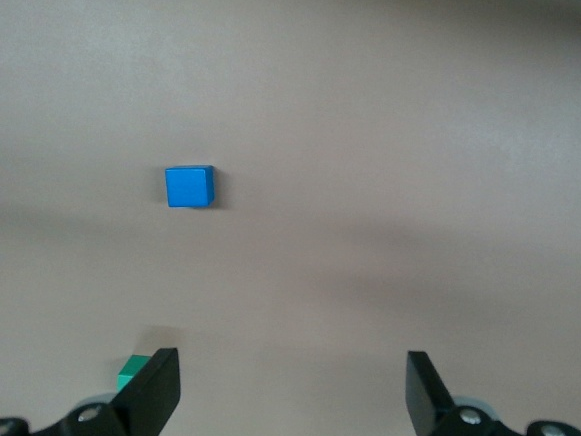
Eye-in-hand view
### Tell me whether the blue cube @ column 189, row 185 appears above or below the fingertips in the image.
above

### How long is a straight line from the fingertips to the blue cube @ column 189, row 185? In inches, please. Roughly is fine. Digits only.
15

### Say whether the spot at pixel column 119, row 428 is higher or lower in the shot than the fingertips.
lower

